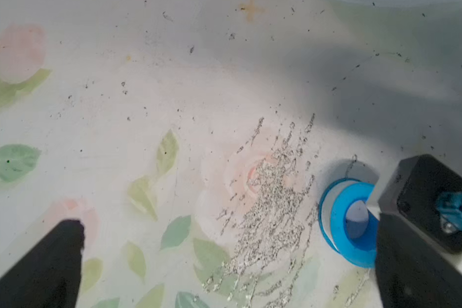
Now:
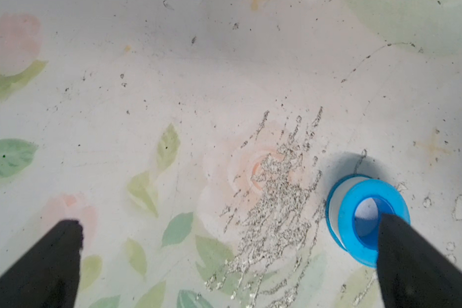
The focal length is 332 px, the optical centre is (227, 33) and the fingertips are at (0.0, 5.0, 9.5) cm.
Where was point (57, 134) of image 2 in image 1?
[59, 140]
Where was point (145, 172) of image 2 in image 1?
[145, 177]
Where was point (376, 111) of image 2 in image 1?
[366, 118]
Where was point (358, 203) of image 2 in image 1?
[349, 206]
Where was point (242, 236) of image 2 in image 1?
[238, 239]
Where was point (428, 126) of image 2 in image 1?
[414, 132]
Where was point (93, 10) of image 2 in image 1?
[96, 21]
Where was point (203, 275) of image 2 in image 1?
[200, 277]
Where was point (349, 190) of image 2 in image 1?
[339, 194]
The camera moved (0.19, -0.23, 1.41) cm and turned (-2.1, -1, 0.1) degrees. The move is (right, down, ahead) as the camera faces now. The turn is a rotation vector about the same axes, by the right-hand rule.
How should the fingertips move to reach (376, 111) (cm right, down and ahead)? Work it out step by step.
Match in image 1: (366, 118)
Lens distortion: small
Corrected for the turn = (366, 118) rotated by (2.1, 1, -0.1) degrees = (372, 105)
Shift in y = 105 - 111 = -6 px, too small to triangulate
Depth by eye ≈ 27.3 cm
Right of the camera ≈ 12.3 cm
Down from the camera ≈ 6.0 cm
Offset = (right, down, depth) - fingertips = (12.3, 6.0, 27.3) - (0.0, 5.0, 9.5) = (12.3, 1.0, 17.8) cm
If I closed now, would that point be between the fingertips? no
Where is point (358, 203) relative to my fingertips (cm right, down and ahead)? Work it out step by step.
Match in image 1: (349, 206)
Lens distortion: small, but non-square pixels can throw off triangulation
Depth by eye ≈ 23.9 cm
Right of the camera ≈ 9.5 cm
Down from the camera ≈ 11.4 cm
Offset = (right, down, depth) - fingertips = (9.5, 11.4, 23.9) - (0.0, 5.0, 9.5) = (9.5, 6.4, 14.4) cm
If I closed now, would that point be between the fingertips? no
